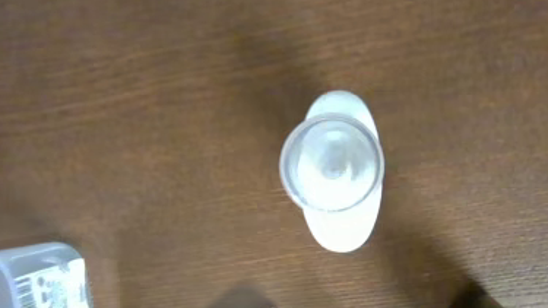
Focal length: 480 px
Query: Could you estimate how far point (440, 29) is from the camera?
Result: 10.4 in
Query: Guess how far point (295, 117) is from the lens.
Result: 10.9 in
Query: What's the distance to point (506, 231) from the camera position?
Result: 9.9 in
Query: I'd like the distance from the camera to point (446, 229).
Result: 10.2 in
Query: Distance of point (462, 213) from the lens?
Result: 10.1 in
